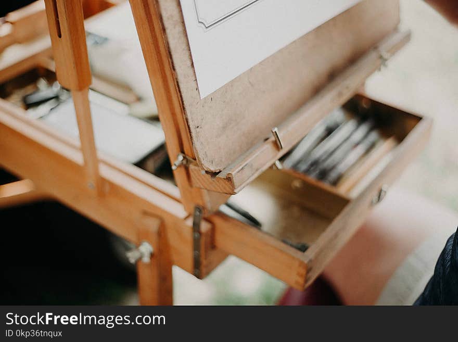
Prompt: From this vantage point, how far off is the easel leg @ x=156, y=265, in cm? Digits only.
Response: 87.7

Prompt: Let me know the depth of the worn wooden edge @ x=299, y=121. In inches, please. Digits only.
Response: 31.3

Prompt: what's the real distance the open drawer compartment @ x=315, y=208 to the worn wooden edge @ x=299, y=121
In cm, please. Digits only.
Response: 16.8

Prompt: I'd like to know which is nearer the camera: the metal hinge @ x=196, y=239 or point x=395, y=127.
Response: metal hinge @ x=196, y=239

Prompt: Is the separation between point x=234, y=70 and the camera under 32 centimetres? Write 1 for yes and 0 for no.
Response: 0

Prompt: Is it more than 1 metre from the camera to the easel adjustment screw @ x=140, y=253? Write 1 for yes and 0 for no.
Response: 0

